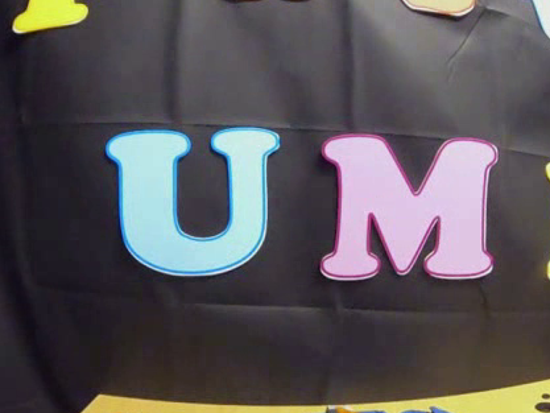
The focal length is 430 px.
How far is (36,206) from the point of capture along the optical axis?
0.755 metres

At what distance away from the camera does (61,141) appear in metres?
0.755

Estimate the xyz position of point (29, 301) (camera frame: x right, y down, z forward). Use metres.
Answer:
(-0.517, 0.223, 0.762)

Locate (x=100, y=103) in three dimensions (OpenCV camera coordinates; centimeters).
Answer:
(-33.6, -23.7, 75.9)

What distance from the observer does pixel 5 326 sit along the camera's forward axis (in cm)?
73.2

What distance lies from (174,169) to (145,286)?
26.6 cm

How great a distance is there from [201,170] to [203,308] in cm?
30.8

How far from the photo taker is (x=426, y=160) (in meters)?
0.855

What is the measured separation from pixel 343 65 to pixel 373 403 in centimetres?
84.5

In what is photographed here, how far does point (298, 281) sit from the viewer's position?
82.7 centimetres

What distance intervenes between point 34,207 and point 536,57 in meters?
1.264

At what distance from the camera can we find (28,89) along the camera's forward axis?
29.38 inches

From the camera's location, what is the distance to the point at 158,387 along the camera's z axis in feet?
2.659

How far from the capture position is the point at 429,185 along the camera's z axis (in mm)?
844

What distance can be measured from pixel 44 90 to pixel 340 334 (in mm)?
848

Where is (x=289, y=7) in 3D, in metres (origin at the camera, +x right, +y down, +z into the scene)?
(0.044, -0.499, 0.838)

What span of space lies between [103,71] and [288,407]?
2.913 ft

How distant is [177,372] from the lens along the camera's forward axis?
81.1 centimetres
